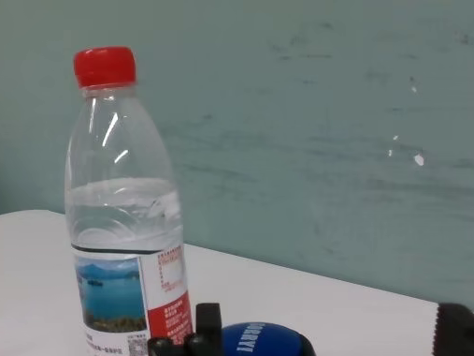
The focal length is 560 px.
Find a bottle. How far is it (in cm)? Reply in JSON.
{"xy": [122, 199], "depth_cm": 29.3}
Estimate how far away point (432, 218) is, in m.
0.484
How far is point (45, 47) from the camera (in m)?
0.888
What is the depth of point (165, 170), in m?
0.308
